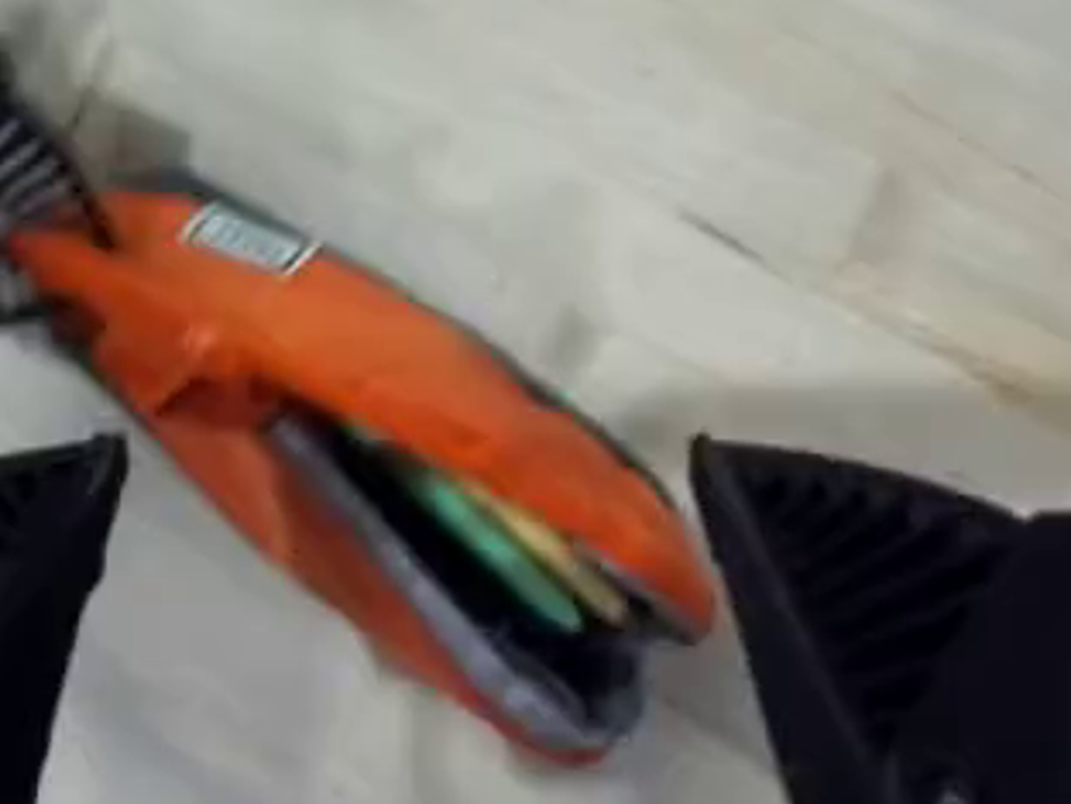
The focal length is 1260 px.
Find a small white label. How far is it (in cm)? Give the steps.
Pixel: (224, 231)
Edge pixels: (190, 219), (306, 260)
Size in the image = √((306 − 190)² + (260 − 219)²) = 123 px
Real size ≈ 3.8 cm
Distance = focal length × real size ÷ size in the image = 1260 × 3.8 ÷ 123 = 38.9 cm
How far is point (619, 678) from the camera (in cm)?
35.1
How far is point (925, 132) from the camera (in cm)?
39.2
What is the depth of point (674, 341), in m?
0.401
